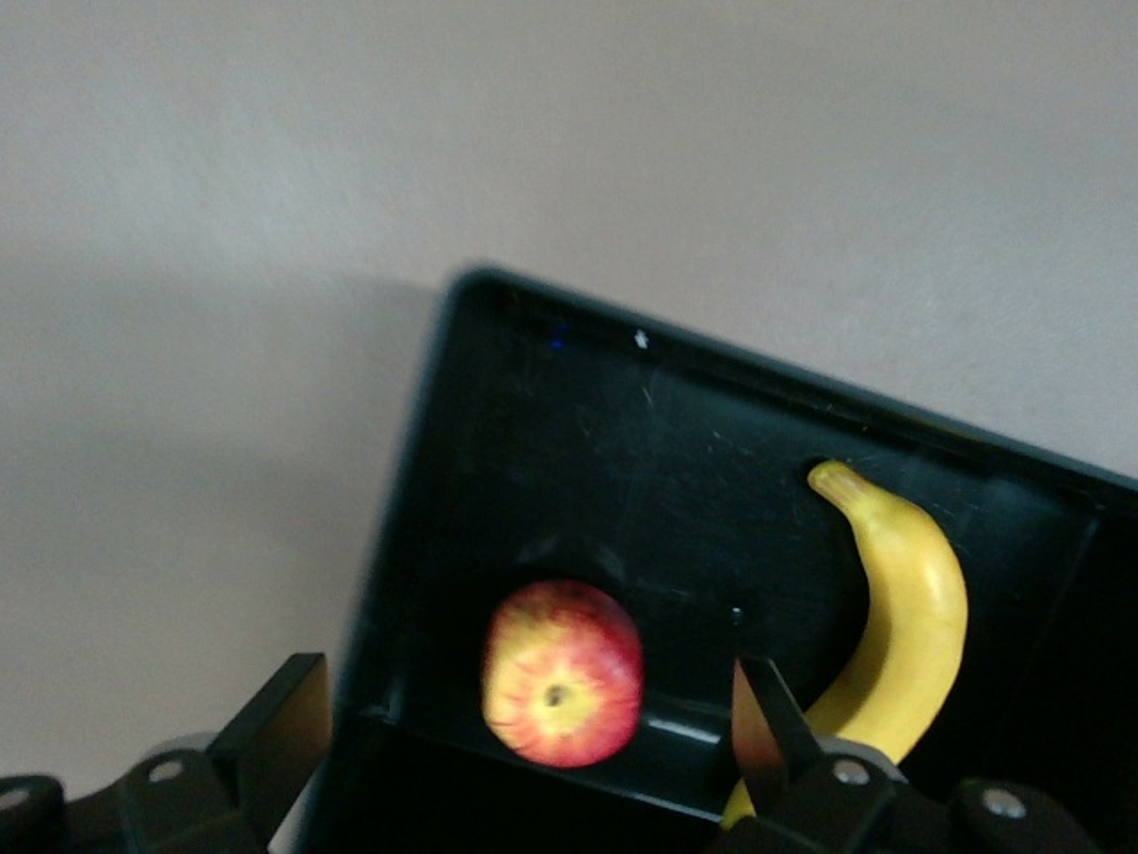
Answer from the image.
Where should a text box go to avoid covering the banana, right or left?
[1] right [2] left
2

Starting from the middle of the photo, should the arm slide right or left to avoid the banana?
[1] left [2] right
1

